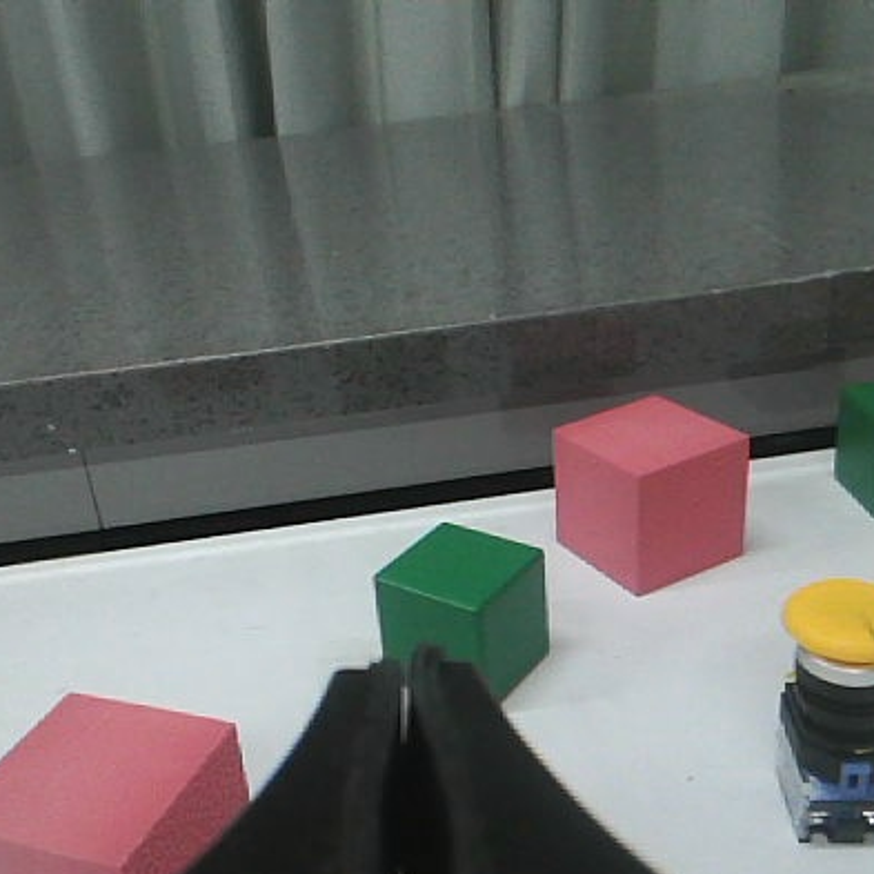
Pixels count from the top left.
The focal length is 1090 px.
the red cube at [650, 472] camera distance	0.44 m.
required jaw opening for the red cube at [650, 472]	0.08 m.
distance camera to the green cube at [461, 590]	0.40 m.
